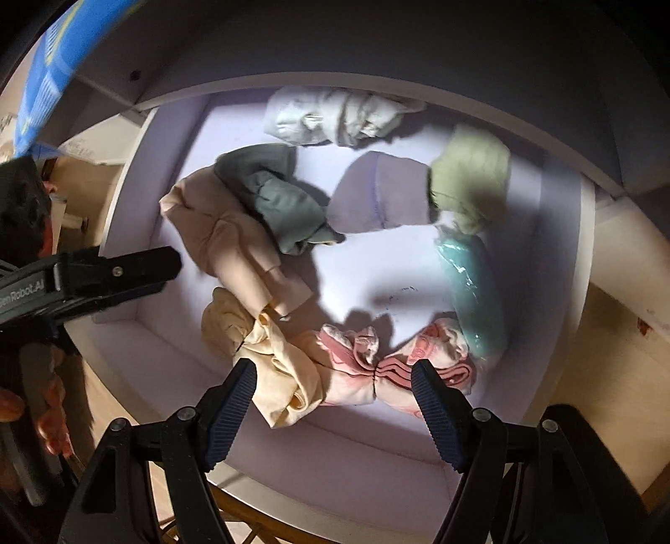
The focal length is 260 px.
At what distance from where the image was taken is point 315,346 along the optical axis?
0.191 metres

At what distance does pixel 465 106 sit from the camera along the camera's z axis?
11.3 cm

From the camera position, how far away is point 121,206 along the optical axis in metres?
0.211

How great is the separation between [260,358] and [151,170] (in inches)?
10.27

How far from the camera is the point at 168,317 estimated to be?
26.6 cm

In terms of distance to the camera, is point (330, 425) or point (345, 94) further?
point (330, 425)

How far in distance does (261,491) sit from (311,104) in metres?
0.280

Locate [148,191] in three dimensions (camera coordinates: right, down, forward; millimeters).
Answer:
(-226, -121, 239)

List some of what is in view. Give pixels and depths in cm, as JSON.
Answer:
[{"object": "dark green roll", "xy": [277, 201], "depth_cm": 19.2}, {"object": "olive roll", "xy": [469, 172], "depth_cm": 15.1}, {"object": "white box", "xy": [138, 168], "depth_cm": 21.2}, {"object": "lavender roll", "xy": [377, 197], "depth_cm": 17.8}, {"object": "teal roll", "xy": [473, 293], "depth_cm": 16.4}]

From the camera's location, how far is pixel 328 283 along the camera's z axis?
0.222 meters

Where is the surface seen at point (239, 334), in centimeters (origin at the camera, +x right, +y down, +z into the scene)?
(-7.7, 3.6, 20.0)

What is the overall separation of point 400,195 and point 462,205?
47mm

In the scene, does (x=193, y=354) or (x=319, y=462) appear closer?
(x=319, y=462)

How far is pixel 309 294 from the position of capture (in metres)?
0.208

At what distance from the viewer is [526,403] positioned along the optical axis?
125 millimetres

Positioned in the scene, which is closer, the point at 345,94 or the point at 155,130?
the point at 345,94

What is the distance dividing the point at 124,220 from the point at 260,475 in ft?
0.976

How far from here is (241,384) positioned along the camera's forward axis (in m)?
0.093
